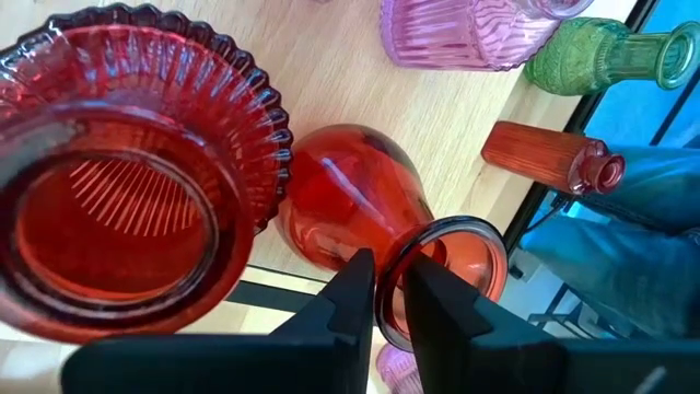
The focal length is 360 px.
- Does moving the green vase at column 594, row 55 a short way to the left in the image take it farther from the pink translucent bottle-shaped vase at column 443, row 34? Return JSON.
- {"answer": "no"}
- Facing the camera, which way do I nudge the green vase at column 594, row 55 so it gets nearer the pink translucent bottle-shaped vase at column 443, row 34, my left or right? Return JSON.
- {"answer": "right"}
